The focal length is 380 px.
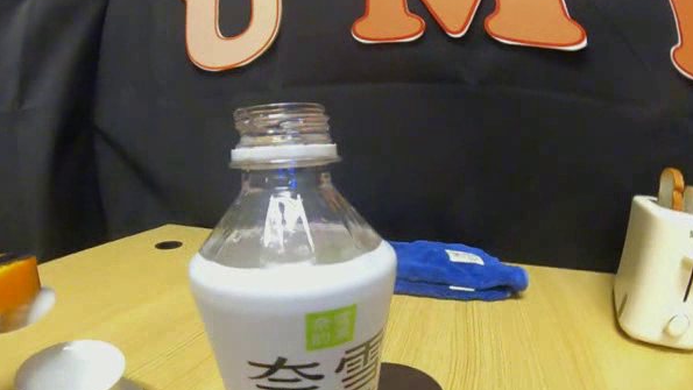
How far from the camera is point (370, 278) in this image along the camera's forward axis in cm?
8.4

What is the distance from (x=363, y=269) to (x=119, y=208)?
99.7 centimetres

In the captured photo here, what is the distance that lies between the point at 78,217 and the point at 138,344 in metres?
0.730

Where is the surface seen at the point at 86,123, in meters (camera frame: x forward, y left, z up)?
(0.823, 0.688, 0.251)

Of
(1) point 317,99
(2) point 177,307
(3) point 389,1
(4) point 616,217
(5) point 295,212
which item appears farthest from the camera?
(1) point 317,99

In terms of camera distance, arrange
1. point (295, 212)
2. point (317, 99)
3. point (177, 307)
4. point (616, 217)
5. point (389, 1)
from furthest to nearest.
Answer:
1. point (317, 99)
2. point (389, 1)
3. point (616, 217)
4. point (177, 307)
5. point (295, 212)

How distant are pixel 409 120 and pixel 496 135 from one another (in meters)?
0.132

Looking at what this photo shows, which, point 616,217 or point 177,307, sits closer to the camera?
point 177,307

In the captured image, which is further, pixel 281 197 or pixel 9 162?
pixel 9 162

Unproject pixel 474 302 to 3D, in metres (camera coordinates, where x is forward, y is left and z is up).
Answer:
(0.430, -0.164, -0.145)

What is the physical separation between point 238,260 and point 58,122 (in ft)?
3.214

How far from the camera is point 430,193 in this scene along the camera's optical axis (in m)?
0.564

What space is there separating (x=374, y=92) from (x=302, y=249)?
1.706ft

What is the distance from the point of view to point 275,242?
0.274 feet

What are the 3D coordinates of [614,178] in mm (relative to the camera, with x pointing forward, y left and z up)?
(436, -387, 45)

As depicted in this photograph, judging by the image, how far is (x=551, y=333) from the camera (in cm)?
33.4

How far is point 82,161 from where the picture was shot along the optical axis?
0.815 meters

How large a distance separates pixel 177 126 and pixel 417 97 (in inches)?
20.10

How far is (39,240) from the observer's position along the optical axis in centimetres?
71.0

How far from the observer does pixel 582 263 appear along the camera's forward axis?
0.495 m

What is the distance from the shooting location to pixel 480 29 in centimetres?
46.9

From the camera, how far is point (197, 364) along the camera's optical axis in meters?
0.270

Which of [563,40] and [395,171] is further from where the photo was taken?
[395,171]
